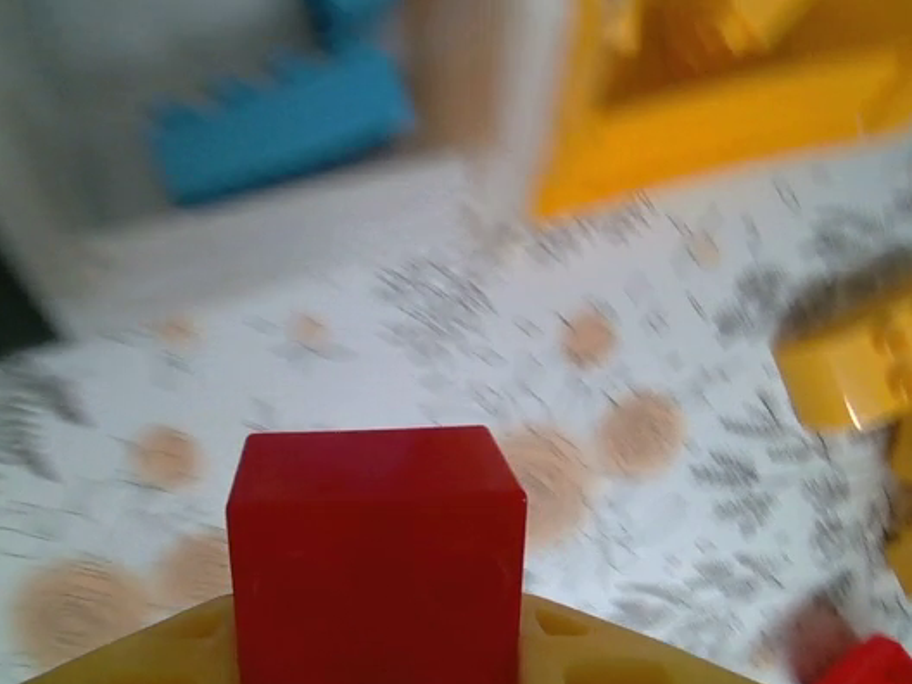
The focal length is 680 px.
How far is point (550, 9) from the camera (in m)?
0.13
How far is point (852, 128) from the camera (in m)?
0.19
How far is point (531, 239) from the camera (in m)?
0.21
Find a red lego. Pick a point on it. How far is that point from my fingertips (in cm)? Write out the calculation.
Where the fingertips would meet: at (378, 629), depth ≈ 9.4 cm
Red lego: at (377, 541), depth ≈ 6.8 cm
Ahead = object depth - fingertip depth = 6.8 - 9.4 = -2.6 cm
Right of the fingertips ≈ -0.1 cm
Down from the fingertips ≈ -1.8 cm
Total distance = sqrt(ahead^2 + right^2 + down^2) = sqrt((-2.6)^2 + (-0.1)^2 + (-1.8)^2) = 3.2 cm
